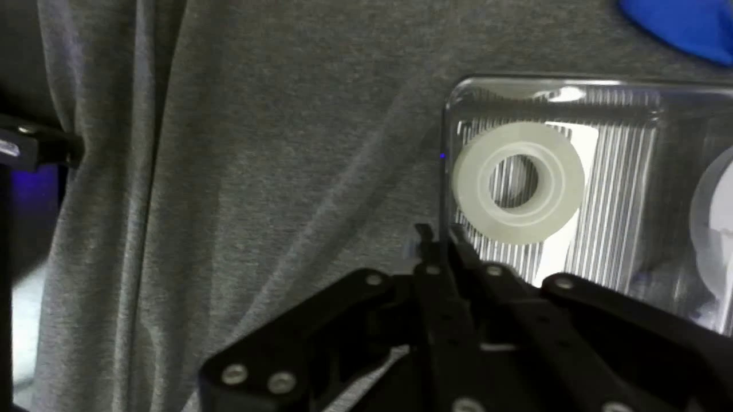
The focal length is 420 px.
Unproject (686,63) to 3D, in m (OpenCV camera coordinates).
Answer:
(0.151, -0.069, 0.198)

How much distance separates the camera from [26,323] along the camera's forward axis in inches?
10.27

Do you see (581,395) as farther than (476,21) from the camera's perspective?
No

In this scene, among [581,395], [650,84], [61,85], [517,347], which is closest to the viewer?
[581,395]

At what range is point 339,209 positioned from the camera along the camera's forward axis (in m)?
0.225

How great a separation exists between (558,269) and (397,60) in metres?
0.136

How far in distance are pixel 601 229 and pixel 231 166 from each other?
19.5 centimetres

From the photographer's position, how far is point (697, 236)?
0.679 ft

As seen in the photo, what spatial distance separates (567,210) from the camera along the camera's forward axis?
0.650 feet

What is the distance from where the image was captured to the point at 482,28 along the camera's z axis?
201 mm

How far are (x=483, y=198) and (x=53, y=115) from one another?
0.237m

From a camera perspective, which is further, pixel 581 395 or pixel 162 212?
pixel 162 212

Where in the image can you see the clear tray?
(619, 188)

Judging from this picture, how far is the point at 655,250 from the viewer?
8.42 inches

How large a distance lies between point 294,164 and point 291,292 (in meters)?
0.071

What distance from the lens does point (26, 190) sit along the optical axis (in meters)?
0.246

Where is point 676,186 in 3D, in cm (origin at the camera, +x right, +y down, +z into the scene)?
(15.2, -1.1, 20.7)

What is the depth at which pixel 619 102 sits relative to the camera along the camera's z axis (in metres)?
0.200
